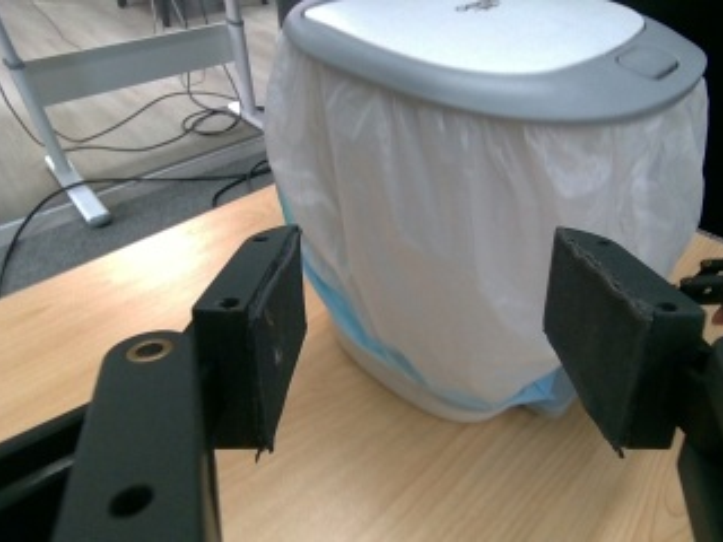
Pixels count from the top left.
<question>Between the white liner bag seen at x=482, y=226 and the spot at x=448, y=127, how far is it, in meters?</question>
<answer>0.045 meters.</answer>
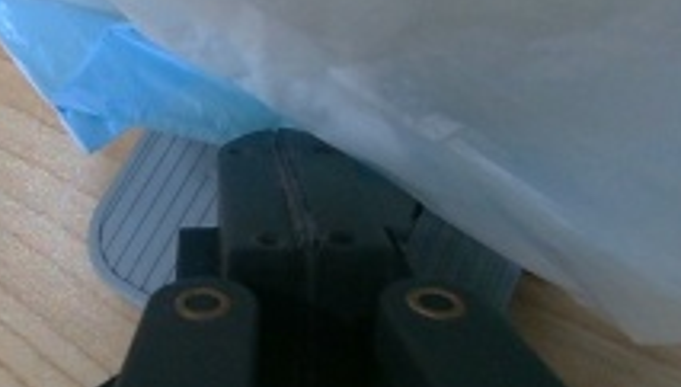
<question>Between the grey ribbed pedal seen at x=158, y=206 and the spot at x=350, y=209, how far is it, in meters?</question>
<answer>0.043 meters.</answer>
